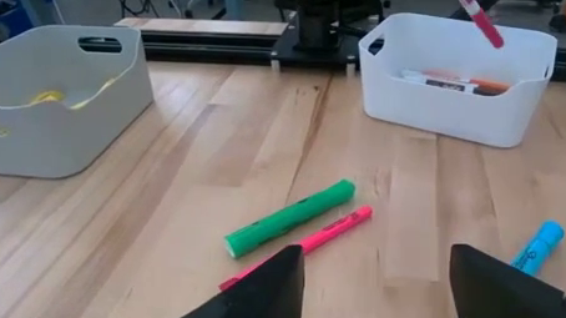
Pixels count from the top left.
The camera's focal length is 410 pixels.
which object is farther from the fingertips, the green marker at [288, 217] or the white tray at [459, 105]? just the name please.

The white tray

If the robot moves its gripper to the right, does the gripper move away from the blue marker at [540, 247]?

No

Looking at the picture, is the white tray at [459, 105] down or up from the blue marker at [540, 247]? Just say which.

Up

